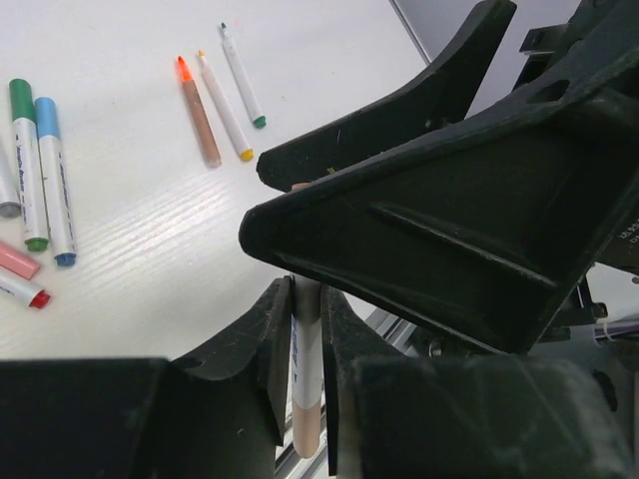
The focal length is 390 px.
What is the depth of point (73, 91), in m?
0.295
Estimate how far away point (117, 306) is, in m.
0.277
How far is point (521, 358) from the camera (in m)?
0.034
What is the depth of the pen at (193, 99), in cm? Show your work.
True size: about 10.4 cm
Opposite edges: (179, 57), (216, 166)
Apparent size = sqrt((216 - 179)^2 + (166 - 57)^2) = 115 px
Depth = focal length * true size / apparent size = 390 * 10.4 / 115 = 35.3 cm
